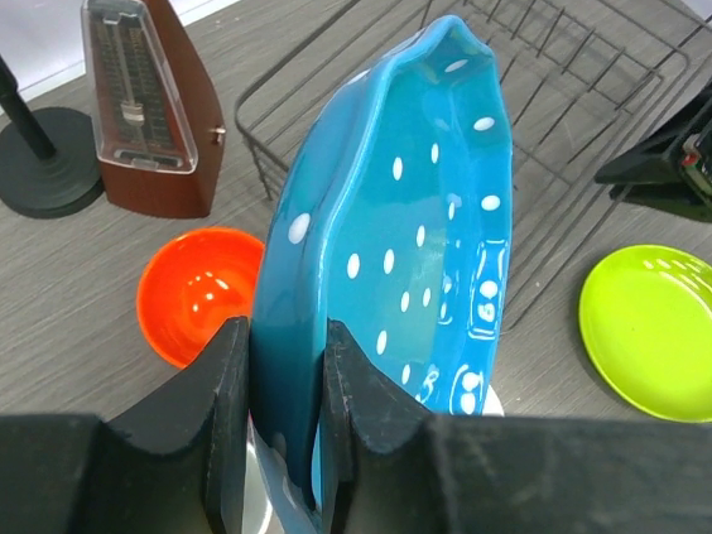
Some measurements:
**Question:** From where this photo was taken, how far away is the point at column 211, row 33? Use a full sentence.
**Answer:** The point at column 211, row 33 has a depth from the camera of 54.3 centimeters.

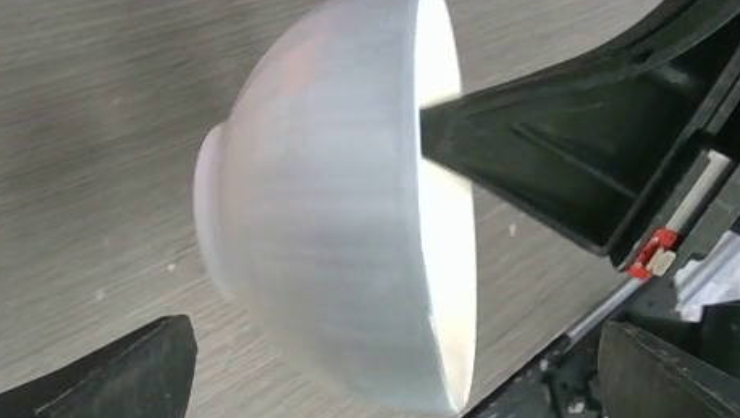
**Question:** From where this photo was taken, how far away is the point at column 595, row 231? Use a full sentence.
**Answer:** The point at column 595, row 231 has a depth from the camera of 23.5 centimeters.

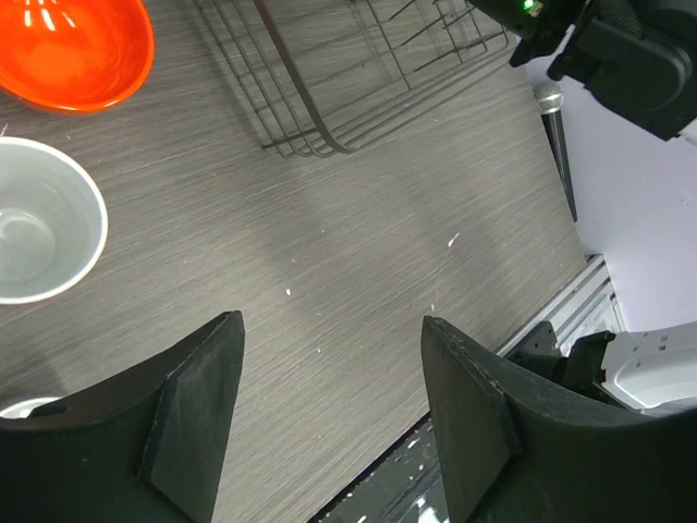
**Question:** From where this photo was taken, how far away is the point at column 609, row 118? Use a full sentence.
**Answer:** The point at column 609, row 118 has a depth from the camera of 69.8 centimeters.

